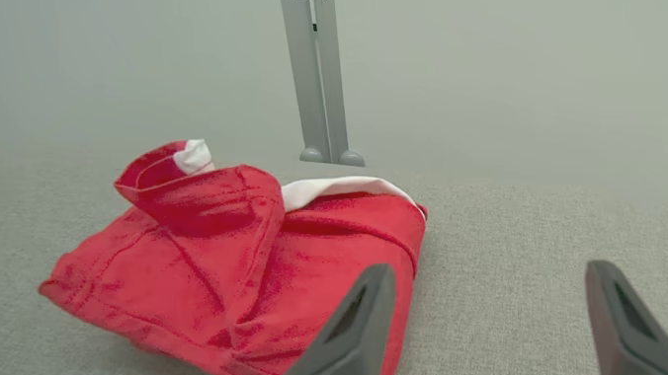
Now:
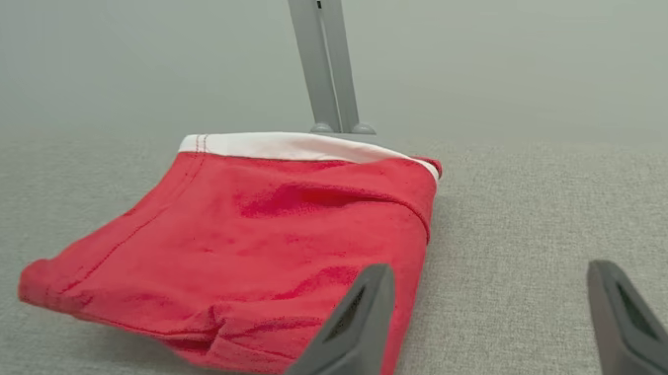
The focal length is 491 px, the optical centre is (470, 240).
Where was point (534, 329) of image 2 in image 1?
[493, 367]
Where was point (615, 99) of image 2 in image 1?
[596, 140]
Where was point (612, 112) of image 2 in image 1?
[592, 153]
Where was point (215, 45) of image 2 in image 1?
[212, 68]
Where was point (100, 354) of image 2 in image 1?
[77, 373]
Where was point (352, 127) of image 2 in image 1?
[341, 154]
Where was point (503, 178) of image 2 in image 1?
[478, 217]
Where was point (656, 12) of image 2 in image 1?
[637, 61]
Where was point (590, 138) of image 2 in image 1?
[571, 176]
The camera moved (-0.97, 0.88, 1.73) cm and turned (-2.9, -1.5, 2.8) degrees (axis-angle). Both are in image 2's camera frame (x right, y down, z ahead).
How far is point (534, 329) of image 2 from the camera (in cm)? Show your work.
Match in image 1: (493, 367)
Lens distortion: small
Without the rotation = (493, 367) rotated by (2.9, 1.5, -2.8) degrees = (511, 339)
Shift in x = 511 − 534 = -23 px
Pixels from centre = 511 − 470 = 41 px
Depth = (focal length × move right − pixels from centre × move ahead) ÷ shift = (491 × (-0.97) − 41 × 1.73) ÷ (-23) = (-476.27 − 70.93) ÷ (-23) = -547.2 ÷ (-23) = 23.8 cm
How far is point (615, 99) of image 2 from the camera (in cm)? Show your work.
Match in image 1: (596, 140)
Lens distortion: small
Without the rotation = (596, 140) rotated by (2.9, 1.5, -2.8) degrees = (606, 107)
Shift in x = 606 − 615 = -9 px, too small to triangulate
Depth by eye ≈ 73.9 cm
